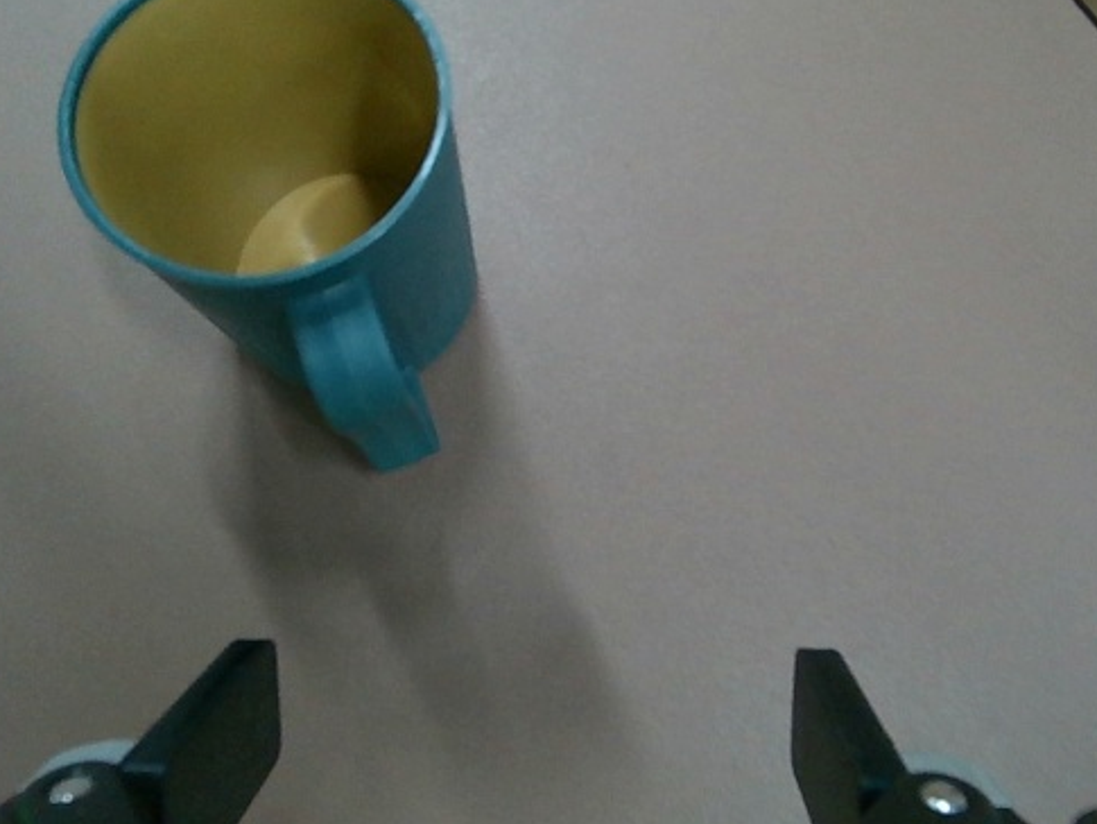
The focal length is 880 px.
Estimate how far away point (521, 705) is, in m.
0.238
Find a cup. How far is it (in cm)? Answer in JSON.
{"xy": [256, 136], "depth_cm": 24.6}
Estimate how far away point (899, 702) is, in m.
0.241
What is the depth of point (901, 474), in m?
0.261
